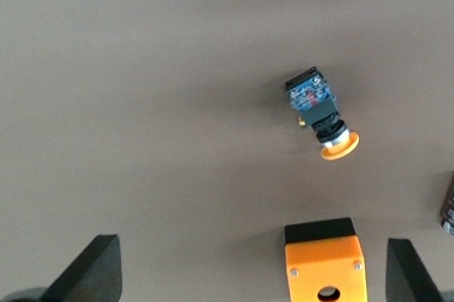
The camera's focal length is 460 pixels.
The cube at pixel (325, 275) has a depth from the camera of 41.9 centimetres.
Along the tool axis, the button at pixel (320, 111) sits beyond the tool tip by 24.2 centimetres.
The side offset from the fingertips to the cube at pixel (325, 275) works out to 4.8 centimetres to the right.
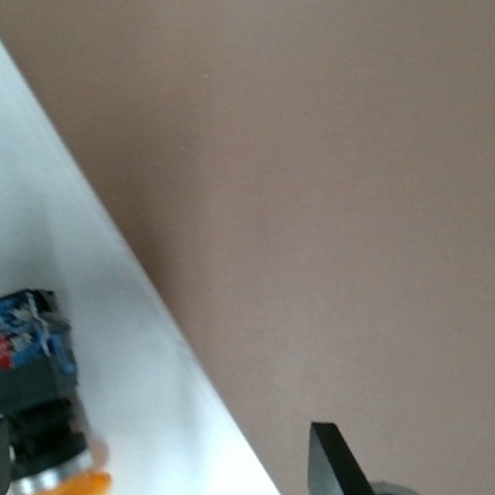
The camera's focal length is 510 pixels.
The button at pixel (29, 410) has a depth from the camera of 18.1 centimetres.
The side offset from the fingertips to the button at pixel (29, 410) works out to 4.9 centimetres to the left.
